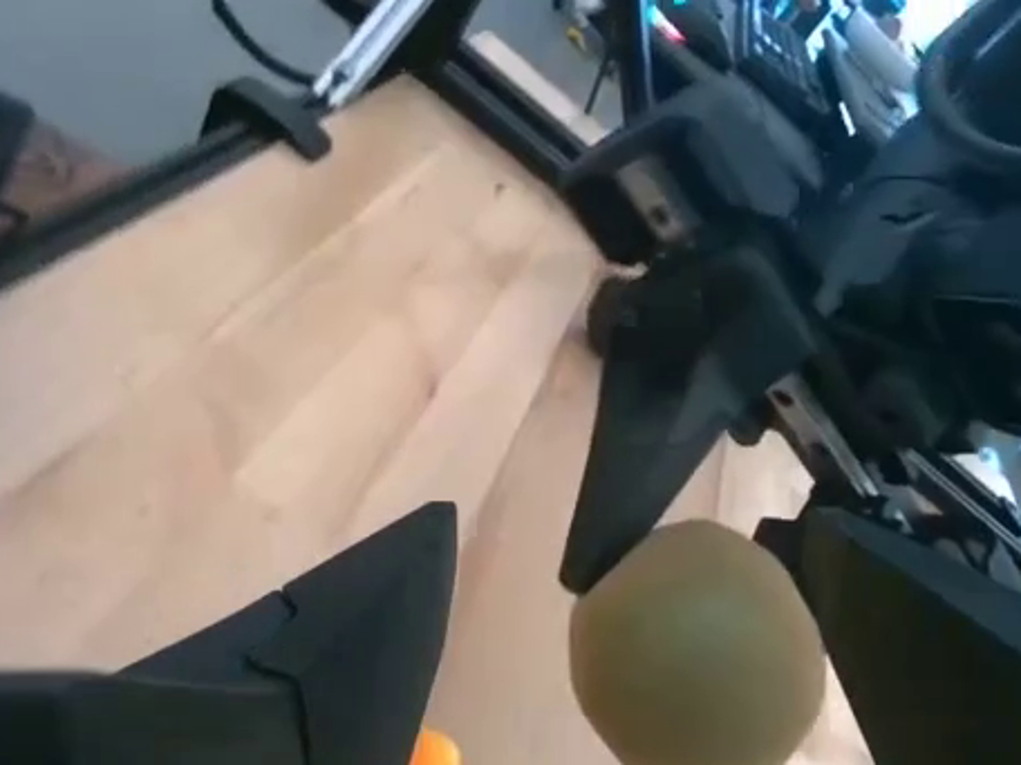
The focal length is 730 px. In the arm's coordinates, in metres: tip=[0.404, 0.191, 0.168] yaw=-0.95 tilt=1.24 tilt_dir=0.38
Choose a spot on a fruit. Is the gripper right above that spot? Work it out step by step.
Fruit: at (697, 649)
Going straight down, the gripper lands: below the picture
Offset right in the picture ≈ 0.026 m
Offset up in the picture ≈ -0.004 m
Picture right, in the arm's axes = (cos(yaw), sin(yaw)) = (cos(-0.95), sin(-0.95)) = (0.582, -0.813)
Picture up, in the arm's axes = (-sin(yaw), cos(yaw)) = (0.813, 0.582)
Move = offset right × picture right + offset up × picture up = 0.026 × (0.582, -0.813) + (-0.004) × (0.813, 0.582) = (0.012, -0.023) m
Target = tip + move = (0.404, 0.191) + (0.012, -0.023) = (0.416, 0.168) m
Length of the move = √(0.012² + (-0.023)²) = 0.026 m
Lined up (within 0.02 m)? 0.026 ≥ 0.02, so no
